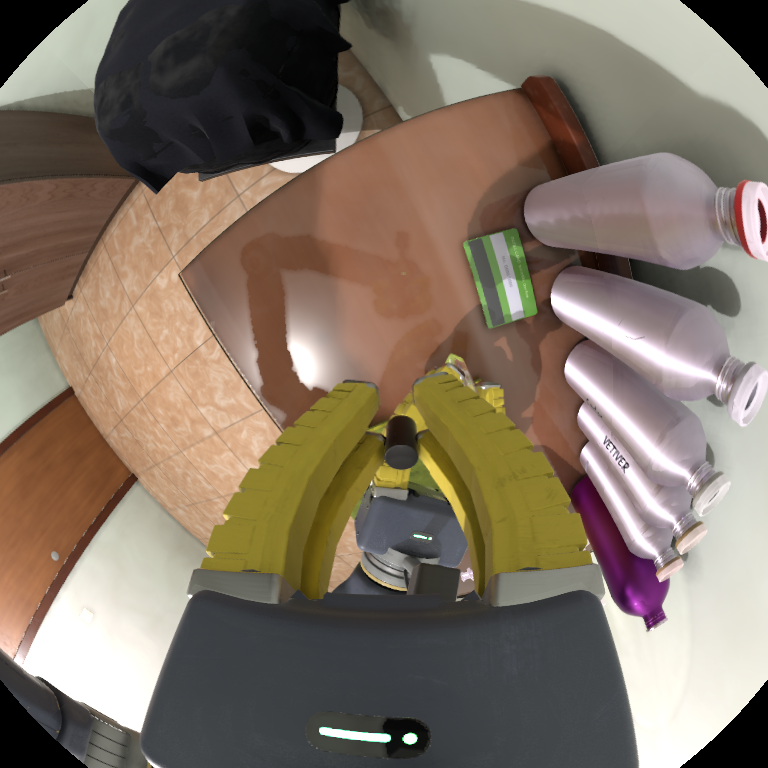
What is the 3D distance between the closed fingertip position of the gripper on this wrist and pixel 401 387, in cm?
16.0

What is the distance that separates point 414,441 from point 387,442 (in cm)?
1.4

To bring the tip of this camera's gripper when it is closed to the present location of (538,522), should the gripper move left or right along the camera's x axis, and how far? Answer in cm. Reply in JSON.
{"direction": "right", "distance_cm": 2.9}

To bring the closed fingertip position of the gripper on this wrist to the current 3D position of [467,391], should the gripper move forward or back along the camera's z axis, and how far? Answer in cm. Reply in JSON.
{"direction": "back", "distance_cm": 2.9}

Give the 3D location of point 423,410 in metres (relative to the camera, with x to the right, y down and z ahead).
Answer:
(0.017, 0.011, 0.123)

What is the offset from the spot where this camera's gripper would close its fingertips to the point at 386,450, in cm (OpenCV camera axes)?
(-0.6, 1.5, -0.5)

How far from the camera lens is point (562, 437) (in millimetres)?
324

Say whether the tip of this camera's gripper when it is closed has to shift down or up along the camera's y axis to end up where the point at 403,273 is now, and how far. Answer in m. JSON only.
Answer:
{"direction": "up", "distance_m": 0.118}

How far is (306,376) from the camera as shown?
0.306 metres

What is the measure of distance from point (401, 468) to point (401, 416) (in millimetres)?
29

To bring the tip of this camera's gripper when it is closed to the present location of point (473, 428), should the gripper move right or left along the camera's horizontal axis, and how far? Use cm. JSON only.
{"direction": "right", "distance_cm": 2.3}

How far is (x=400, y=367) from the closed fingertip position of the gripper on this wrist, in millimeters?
153

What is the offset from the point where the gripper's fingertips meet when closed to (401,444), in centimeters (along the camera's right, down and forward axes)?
(0.1, 1.1, -0.7)

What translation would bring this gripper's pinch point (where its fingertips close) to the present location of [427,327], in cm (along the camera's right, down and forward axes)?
(3.4, -7.2, 12.8)

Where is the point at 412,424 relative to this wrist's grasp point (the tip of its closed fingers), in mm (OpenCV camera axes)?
(8, 4, 11)

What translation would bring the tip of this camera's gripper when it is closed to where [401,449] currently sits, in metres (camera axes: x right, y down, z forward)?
(0.001, 0.014, -0.006)

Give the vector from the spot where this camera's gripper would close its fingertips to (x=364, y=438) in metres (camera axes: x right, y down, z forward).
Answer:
(-0.017, 0.010, 0.001)

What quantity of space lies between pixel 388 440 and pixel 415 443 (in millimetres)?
14

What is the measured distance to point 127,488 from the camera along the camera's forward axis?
1547mm

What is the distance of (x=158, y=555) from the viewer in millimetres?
1546
